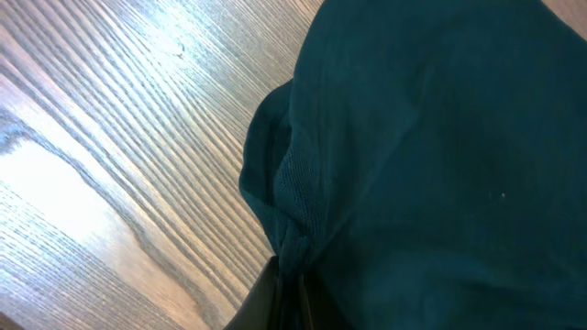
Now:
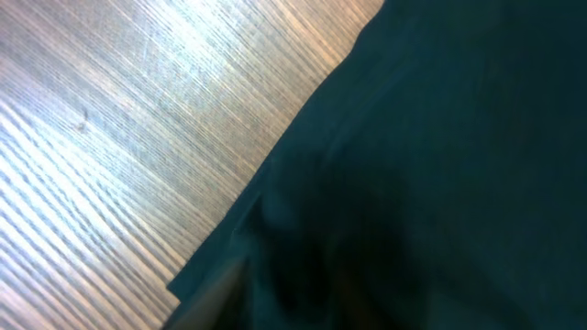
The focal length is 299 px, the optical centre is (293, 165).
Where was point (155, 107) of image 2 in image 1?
[224, 46]
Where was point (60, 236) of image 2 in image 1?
[160, 122]
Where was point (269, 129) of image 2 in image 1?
[288, 64]
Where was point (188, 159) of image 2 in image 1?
[242, 77]
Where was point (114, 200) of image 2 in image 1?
[196, 100]
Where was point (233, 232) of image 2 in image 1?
[267, 122]
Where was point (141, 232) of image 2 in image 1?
[211, 121]
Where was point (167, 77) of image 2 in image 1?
[232, 30]
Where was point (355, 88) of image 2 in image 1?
[336, 43]
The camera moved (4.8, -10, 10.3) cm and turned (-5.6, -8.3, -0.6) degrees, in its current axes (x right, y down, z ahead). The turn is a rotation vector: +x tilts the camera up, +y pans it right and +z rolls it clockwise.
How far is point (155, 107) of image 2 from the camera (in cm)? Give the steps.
Match in image 1: (224, 46)
Lens distortion: small
With the camera's turn undone = (224, 46) rotated by (5.6, 8.3, 0.6) degrees = (268, 13)
Disparity in x = 268 - 155 = 113 px
Pixels from centre = 268 - 293 = -25 px
Depth = (focal length · move right - pixels from centre · move ahead) / disparity = (299 · 4.8 - (-25) · 10.3) / 113 = (1435.2 - (-257.5)) / 113 = 1692.7 / 113 = 15.0 cm
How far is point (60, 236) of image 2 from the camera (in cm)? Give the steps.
Match in image 1: (160, 122)
Lens distortion: small
With the camera's turn undone = (160, 122) rotated by (5.6, 8.3, 0.6) degrees = (208, 94)
Disparity in x = 208 - 60 = 148 px
Pixels from centre = 208 - 293 = -85 px
Depth = (focal length · move right - pixels from centre · move ahead) / disparity = (299 · 4.8 - (-85) · 10.3) / 148 = (1435.2 - (-875.5)) / 148 = 2310.7 / 148 = 15.6 cm
